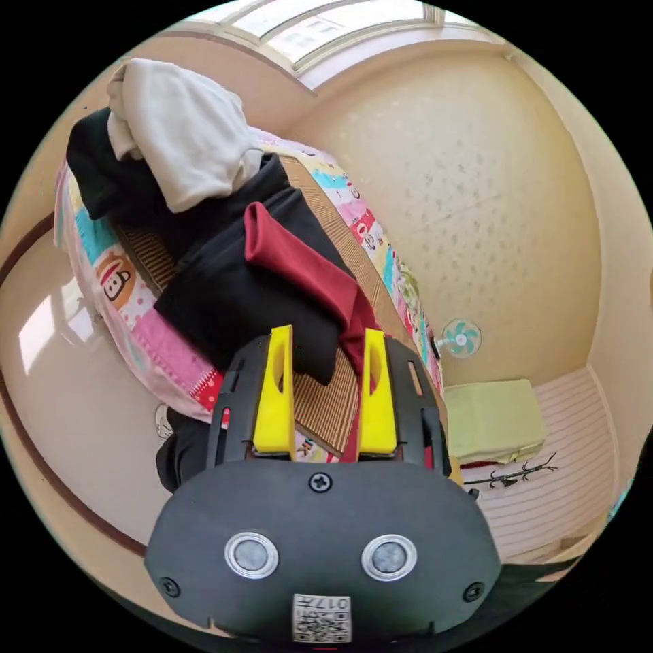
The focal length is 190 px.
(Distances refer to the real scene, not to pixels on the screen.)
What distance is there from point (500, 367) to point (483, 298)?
1.248 m

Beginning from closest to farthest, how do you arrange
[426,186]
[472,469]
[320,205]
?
[320,205] → [426,186] → [472,469]

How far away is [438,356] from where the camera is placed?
78.65 inches

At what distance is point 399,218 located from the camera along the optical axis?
65.31 inches

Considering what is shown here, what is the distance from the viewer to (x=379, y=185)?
5.001ft

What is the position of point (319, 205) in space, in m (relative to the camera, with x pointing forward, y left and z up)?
(0.863, 0.056, 0.657)

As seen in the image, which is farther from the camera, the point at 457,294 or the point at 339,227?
the point at 457,294

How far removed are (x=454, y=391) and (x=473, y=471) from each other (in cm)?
131.8

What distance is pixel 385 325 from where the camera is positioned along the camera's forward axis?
1.012 metres

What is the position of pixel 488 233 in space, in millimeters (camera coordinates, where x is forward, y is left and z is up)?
(1395, -1627, 1009)

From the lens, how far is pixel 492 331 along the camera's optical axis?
1.941 m

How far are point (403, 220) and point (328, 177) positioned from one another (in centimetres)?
90.7

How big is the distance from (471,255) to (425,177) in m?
0.919

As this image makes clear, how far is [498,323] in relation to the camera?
1.857m

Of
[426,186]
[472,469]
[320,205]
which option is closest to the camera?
[320,205]

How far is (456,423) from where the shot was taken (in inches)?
87.68

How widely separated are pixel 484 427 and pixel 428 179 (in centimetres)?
309.7

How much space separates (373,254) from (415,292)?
2.289 ft

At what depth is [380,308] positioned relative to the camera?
103.3 cm

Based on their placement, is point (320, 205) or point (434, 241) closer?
point (320, 205)

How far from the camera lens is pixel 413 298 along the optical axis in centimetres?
168.1

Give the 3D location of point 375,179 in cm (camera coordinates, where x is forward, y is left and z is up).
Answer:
(150.3, -45.1, 150.1)

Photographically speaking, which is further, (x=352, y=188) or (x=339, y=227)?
(x=352, y=188)
